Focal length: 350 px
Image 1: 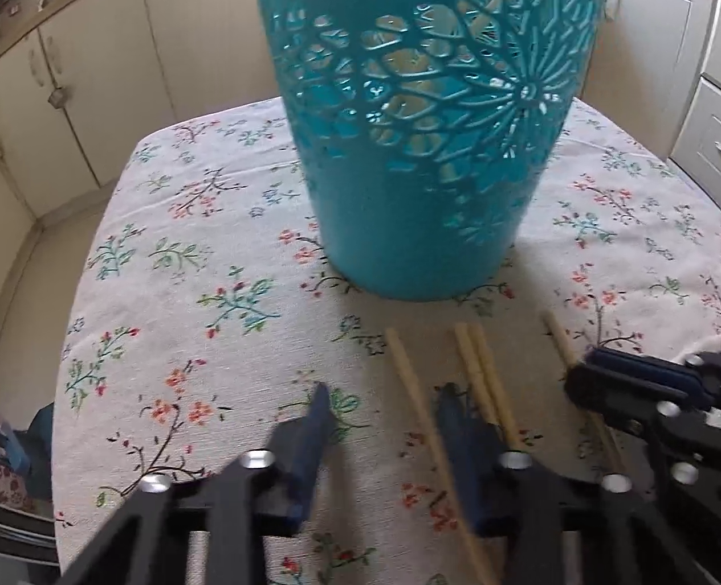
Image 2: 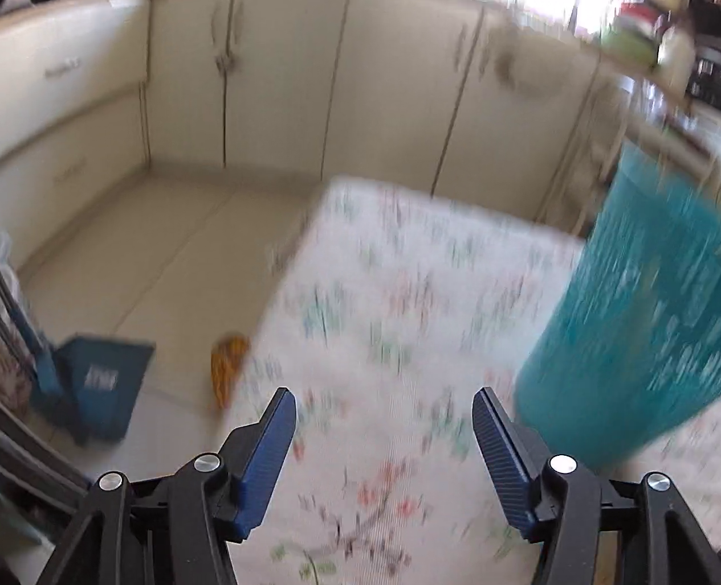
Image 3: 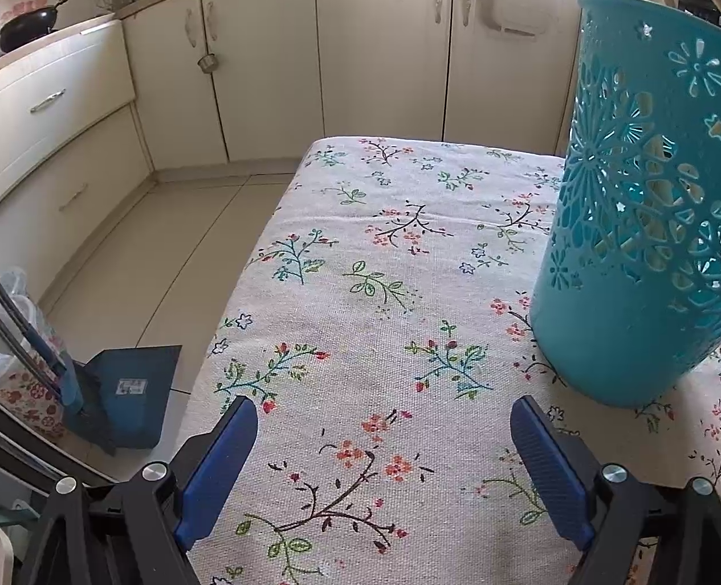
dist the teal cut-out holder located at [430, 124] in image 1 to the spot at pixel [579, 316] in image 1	11.2 centimeters
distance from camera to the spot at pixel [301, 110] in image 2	96.5 centimeters
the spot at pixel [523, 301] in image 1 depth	14.8 centimeters
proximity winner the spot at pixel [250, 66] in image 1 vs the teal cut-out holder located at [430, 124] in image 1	the teal cut-out holder located at [430, 124] in image 1
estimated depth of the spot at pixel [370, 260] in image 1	14.0 centimeters
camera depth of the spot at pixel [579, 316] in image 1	13.6 centimeters
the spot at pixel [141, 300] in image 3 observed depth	80.2 centimeters
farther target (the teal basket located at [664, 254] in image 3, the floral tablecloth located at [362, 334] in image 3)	the floral tablecloth
